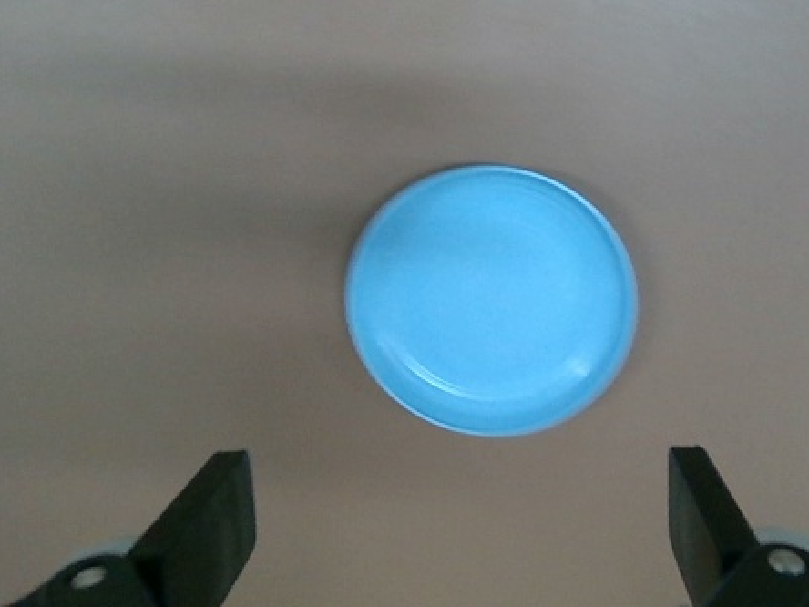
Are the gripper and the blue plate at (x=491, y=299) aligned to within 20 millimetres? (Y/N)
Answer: N.
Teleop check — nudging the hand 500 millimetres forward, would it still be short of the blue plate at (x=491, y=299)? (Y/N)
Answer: N.
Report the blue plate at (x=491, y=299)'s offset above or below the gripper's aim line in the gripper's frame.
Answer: Down 50 millimetres.
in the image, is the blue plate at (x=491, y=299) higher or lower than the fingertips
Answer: Higher.
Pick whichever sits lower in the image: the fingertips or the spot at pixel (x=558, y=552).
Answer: The spot at pixel (x=558, y=552).
